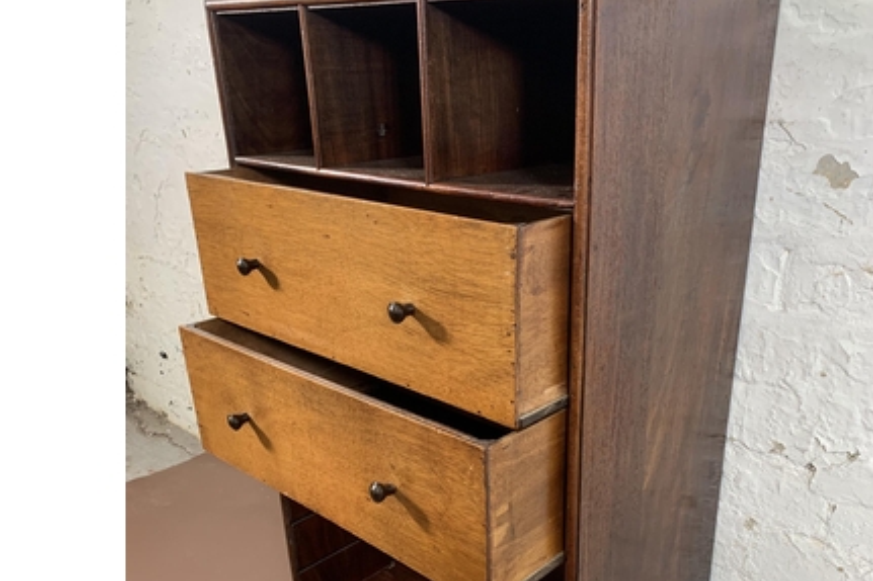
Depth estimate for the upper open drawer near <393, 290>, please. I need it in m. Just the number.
1.388

